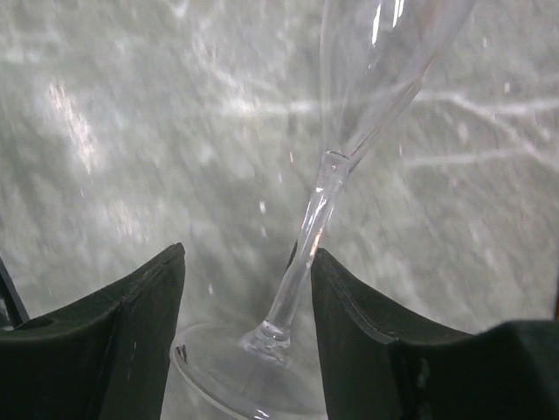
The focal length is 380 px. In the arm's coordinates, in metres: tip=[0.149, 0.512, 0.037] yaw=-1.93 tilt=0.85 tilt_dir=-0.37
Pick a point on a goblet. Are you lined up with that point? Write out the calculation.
Goblet: at (384, 39)
Spot straight below the gripper: (248, 248)
Error right in the picture ~ 0.062 m
Error up in the picture ~ 0.094 m
Picture right, in the arm's axes = (cos(yaw), sin(yaw)) = (cos(-1.93), sin(-1.93)) = (-0.352, -0.936)
Picture up, in the arm's axes = (-sin(yaw), cos(yaw)) = (0.936, -0.352)
Move = error right * picture right + error up * picture up = 0.062 * (-0.352, -0.936) + 0.094 * (0.936, -0.352) = (0.066, -0.091) m
New position = tip + move = (0.149, 0.512) + (0.066, -0.091) = (0.215, 0.421) m
Distance to move = sqrt(0.066**2 + (-0.091)**2) = 0.112 m
Lined up (within 0.02 m)? 0.112 >= 0.02, so no
